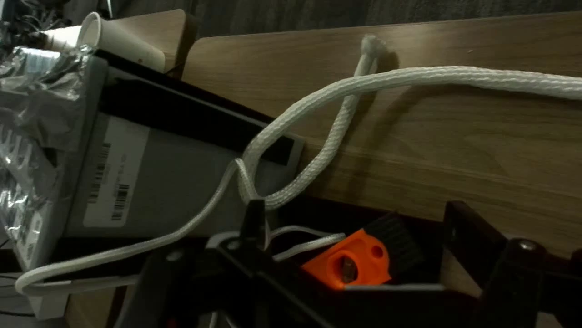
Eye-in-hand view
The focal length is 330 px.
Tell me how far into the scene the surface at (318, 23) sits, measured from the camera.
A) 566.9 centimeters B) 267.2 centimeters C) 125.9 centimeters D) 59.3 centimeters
C
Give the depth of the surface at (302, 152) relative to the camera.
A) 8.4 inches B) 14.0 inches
B
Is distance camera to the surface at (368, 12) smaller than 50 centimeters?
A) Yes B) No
B
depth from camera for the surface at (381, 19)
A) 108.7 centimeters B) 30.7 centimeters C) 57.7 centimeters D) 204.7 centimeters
A
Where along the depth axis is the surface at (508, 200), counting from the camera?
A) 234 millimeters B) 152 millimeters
A
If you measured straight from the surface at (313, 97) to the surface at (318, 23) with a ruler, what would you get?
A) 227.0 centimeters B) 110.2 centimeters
B
